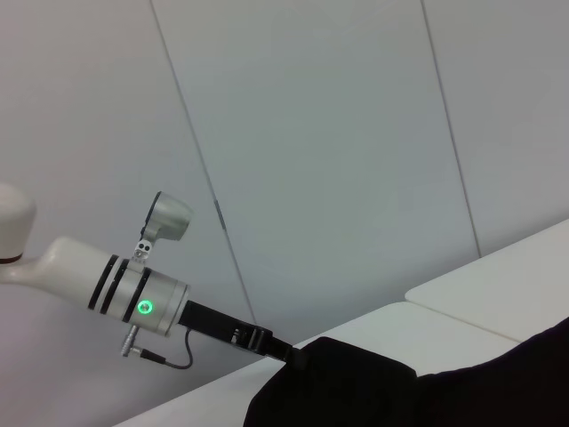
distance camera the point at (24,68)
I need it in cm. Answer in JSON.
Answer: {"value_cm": 66.9}
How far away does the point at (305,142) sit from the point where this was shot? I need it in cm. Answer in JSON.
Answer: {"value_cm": 79.8}
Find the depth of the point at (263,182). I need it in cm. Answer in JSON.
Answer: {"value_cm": 78.5}
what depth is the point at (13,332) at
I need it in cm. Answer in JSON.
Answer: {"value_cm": 68.8}
